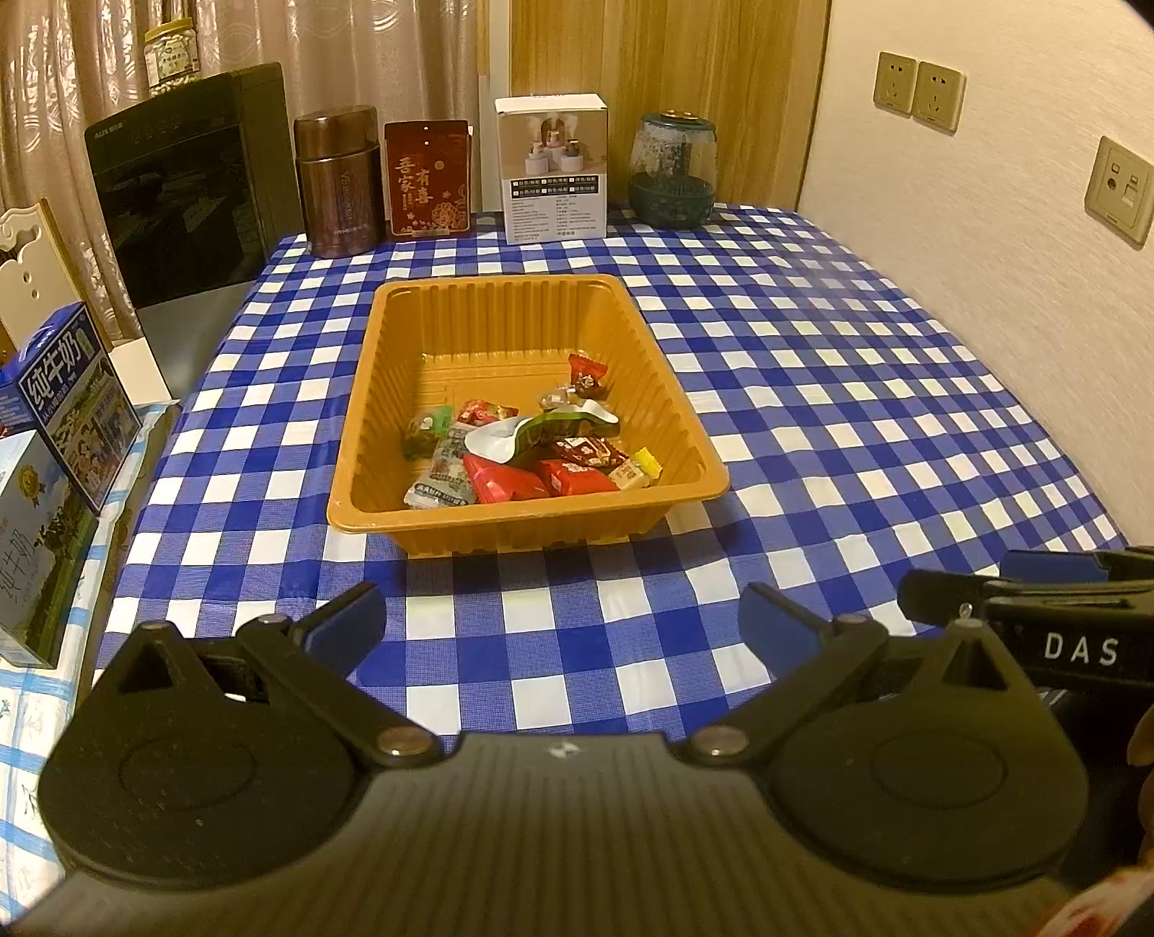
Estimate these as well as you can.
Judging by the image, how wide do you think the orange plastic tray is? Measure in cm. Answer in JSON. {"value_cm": 21.3}
